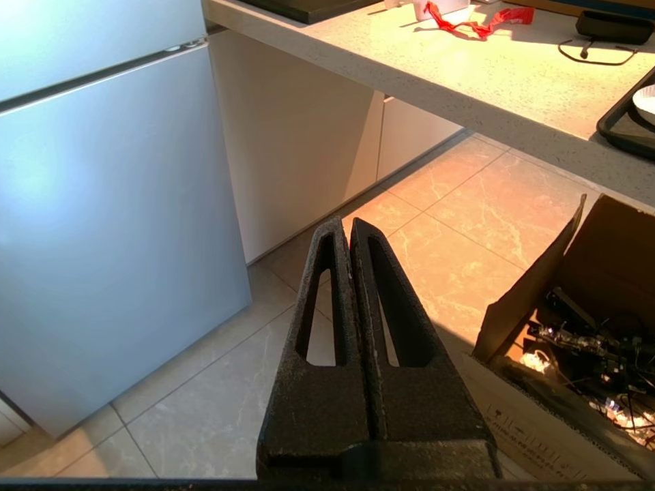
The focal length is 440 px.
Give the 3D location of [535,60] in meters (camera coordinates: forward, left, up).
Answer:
(0.617, -0.285, 0.256)

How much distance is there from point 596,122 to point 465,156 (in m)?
1.512

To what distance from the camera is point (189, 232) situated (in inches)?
39.81

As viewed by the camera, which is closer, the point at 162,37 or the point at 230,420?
the point at 162,37

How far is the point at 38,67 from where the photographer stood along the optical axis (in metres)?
0.635

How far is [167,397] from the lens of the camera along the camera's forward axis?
3.790ft

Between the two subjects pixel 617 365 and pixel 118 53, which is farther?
pixel 617 365

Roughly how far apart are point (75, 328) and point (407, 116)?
1223 mm

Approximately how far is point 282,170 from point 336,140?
21.6 cm

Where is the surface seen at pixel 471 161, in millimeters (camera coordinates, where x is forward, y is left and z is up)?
(1941, -621, 367)

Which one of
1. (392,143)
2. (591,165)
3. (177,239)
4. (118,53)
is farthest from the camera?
(392,143)

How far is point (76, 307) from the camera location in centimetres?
89.2

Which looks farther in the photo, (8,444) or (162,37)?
(8,444)

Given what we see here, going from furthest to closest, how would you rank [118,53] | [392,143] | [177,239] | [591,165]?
[392,143], [177,239], [118,53], [591,165]

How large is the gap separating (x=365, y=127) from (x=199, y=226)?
0.668 meters

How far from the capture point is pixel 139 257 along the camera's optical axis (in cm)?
94.6

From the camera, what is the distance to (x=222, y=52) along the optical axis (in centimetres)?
92.6

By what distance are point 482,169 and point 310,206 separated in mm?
878

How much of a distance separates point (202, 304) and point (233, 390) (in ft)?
0.805

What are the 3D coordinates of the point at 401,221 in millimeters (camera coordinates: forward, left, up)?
(1668, -272, 92)

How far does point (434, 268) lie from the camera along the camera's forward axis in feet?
4.940

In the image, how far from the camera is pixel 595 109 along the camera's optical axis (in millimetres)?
525

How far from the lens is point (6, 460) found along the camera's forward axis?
3.389 feet
